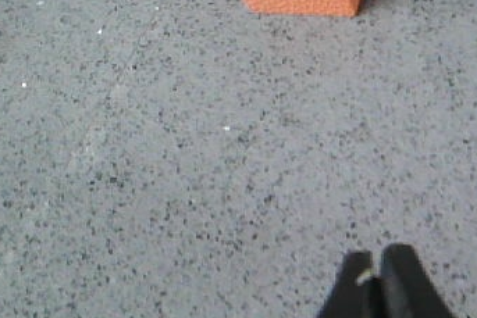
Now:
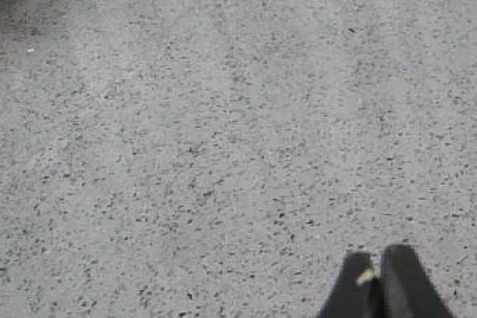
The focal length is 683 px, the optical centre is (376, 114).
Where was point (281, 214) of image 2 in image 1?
[354, 226]
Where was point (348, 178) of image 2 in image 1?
[422, 172]
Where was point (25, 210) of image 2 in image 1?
[80, 229]
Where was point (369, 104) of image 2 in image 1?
[434, 62]
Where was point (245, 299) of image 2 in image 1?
out of view
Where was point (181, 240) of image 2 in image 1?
[251, 265]
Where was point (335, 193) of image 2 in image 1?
[410, 194]
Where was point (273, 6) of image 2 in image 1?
out of view
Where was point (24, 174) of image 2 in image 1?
[69, 180]
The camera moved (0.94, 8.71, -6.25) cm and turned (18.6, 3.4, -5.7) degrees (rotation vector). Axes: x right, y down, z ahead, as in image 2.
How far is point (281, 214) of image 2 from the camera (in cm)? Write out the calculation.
Same point in image 1: (354, 226)
Lens distortion: small
With the camera's turn undone = (354, 226) rotated by (-18.6, -3.4, 5.7) degrees = (284, 471)
Disparity in y = 471 - 214 = 257 px
Pixels from centre = 471 - 114 = 357 px
Depth = (focal length * move down - pixels from centre * move ahead) / disparity = (683 * 8.71 - 357 * (-6.25)) / 257 = (5948.93 - (-2231.25)) / 257 = 8180.18 / 257 = 31.8 cm
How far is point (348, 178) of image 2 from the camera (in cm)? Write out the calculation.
Same point in image 1: (422, 172)
Lens distortion: small
With the camera's turn undone = (422, 172) rotated by (-18.6, -3.4, 5.7) degrees = (365, 412)
Disparity in y = 412 - 178 = 234 px
Pixels from centre = 412 - 114 = 298 px
Depth = (focal length * move down - pixels from centre * move ahead) / disparity = (683 * 8.71 - 298 * (-6.25)) / 234 = (5948.93 - (-1862.5)) / 234 = 7811.43 / 234 = 33.4 cm
